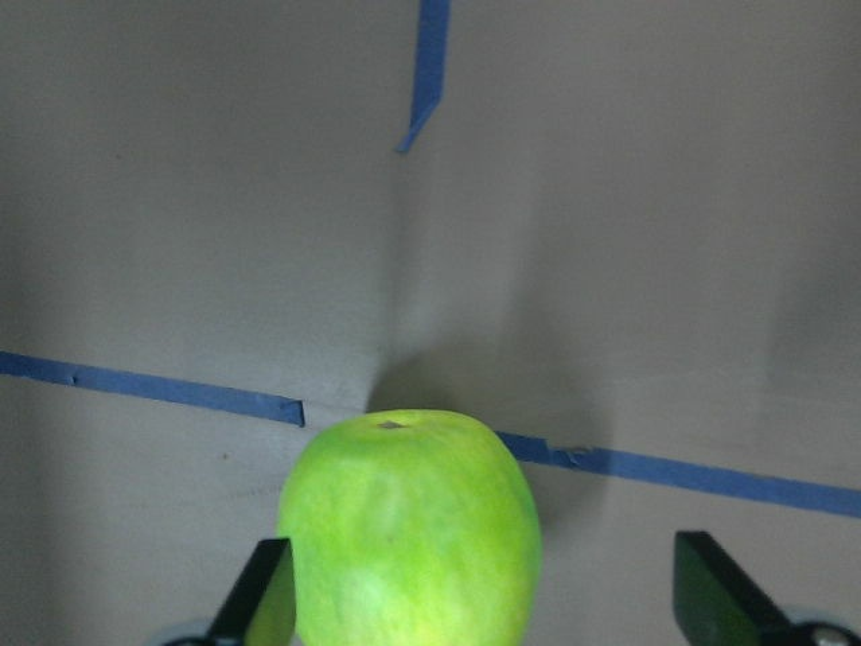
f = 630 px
Distance of the lime green apple from the gripper fingertips, in m?
0.023
